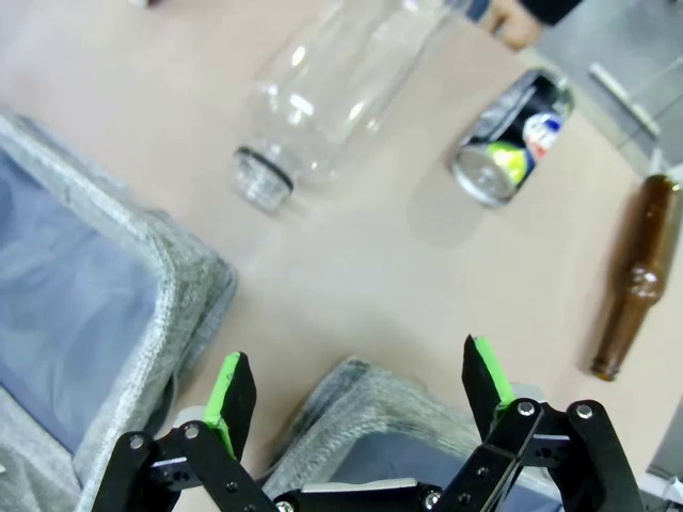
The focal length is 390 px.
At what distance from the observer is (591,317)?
280 millimetres

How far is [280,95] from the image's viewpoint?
0.265 metres

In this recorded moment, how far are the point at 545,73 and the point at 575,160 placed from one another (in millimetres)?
89

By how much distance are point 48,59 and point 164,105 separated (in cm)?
15.2

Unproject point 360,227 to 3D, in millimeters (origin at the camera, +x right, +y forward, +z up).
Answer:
(12, 263, 25)

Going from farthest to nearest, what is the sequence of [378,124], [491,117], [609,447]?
[378,124] > [491,117] > [609,447]

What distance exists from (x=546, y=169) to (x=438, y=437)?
0.239 meters

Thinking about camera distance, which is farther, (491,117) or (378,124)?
(378,124)

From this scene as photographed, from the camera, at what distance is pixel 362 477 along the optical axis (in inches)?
9.39

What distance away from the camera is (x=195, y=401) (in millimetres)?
237

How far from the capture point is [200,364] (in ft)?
0.789

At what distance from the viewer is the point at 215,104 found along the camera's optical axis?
258 mm

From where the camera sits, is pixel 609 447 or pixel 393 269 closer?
pixel 609 447

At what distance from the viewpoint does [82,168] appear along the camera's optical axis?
0.241 m

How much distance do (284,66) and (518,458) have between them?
28.6 cm

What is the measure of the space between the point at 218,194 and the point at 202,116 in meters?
0.062

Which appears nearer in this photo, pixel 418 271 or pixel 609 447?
pixel 609 447

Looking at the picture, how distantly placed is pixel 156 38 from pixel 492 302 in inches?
13.42

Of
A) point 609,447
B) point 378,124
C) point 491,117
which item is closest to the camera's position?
point 609,447

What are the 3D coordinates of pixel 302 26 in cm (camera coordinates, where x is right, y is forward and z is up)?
(-3.2, 27.2, 19.3)

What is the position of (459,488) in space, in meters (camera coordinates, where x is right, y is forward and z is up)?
(0.025, 0.071, -0.048)

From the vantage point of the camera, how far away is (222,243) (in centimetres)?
25.0

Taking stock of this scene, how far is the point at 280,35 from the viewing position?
0.269m
